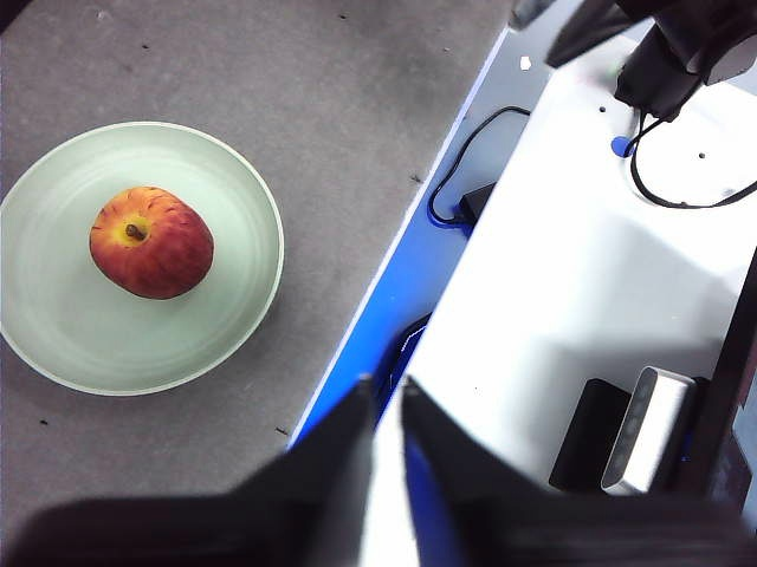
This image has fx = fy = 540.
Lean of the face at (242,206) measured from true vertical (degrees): 71 degrees
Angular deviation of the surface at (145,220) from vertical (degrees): 76 degrees
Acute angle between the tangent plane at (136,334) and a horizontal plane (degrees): 8 degrees
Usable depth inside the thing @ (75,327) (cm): 2.0 centimeters
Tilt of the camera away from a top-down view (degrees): 15 degrees
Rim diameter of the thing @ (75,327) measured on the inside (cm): 17.7 centimeters
